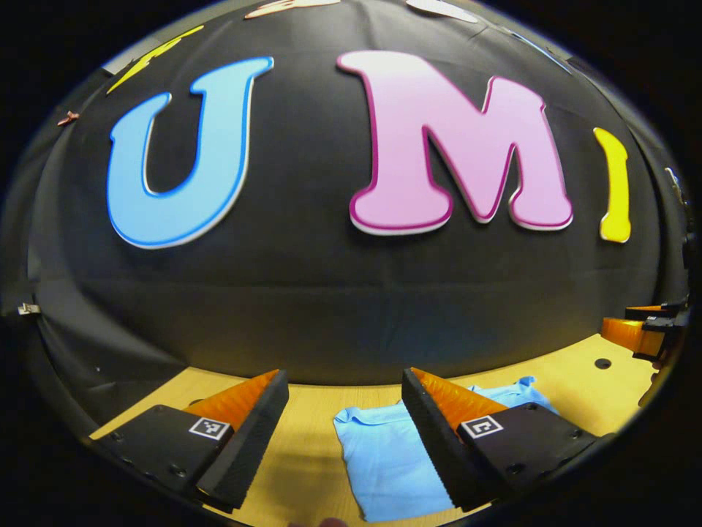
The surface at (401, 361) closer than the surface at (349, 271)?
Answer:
Nope
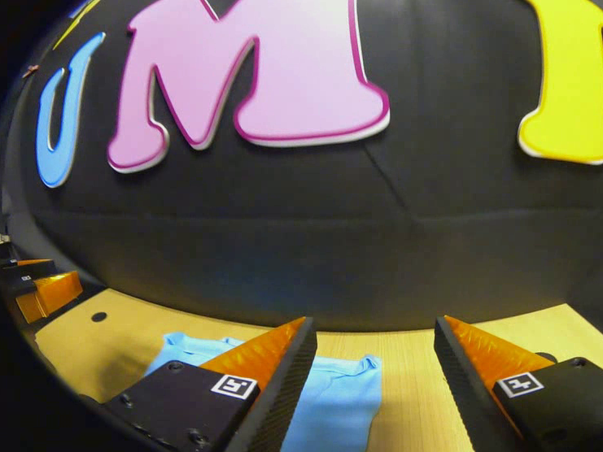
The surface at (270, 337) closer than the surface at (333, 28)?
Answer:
Yep
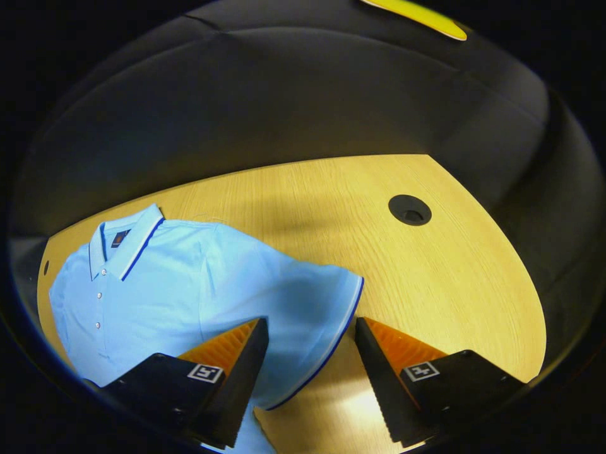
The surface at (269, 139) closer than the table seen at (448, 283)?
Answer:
Nope
